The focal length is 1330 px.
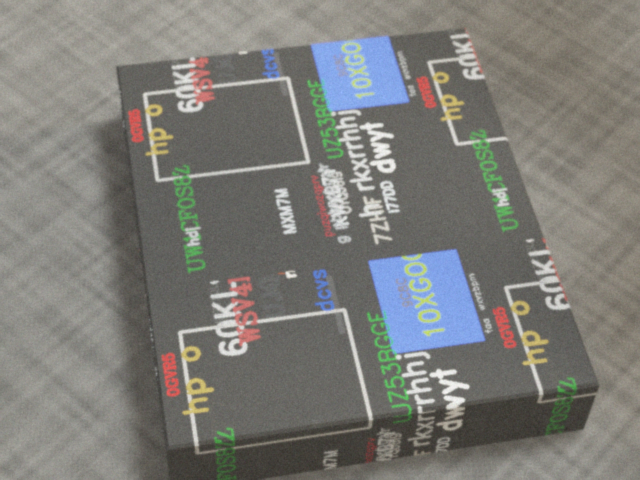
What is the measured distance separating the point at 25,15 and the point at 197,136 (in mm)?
106

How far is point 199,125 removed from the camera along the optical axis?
1.324ft

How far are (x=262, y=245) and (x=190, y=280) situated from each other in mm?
23

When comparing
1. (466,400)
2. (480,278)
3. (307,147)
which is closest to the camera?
(466,400)

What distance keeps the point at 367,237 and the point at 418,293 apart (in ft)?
0.08

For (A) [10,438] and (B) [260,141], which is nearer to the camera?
(A) [10,438]

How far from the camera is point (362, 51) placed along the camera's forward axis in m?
0.43

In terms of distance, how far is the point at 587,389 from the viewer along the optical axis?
0.35 meters

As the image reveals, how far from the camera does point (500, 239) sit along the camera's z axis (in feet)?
1.24

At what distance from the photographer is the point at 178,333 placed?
35.6 centimetres

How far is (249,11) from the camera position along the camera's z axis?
0.47 meters

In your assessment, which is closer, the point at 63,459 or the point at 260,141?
the point at 63,459

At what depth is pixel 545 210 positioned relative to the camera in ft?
1.37

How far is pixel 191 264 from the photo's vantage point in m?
0.37

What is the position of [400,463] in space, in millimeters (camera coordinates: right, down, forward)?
(22, 61, 360)

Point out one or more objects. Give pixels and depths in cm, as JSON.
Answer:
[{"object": "box", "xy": [341, 260], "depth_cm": 37.3}]

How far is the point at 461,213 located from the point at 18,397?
13.6 cm

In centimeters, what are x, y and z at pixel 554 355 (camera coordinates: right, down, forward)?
(6.3, 3.1, 35.5)
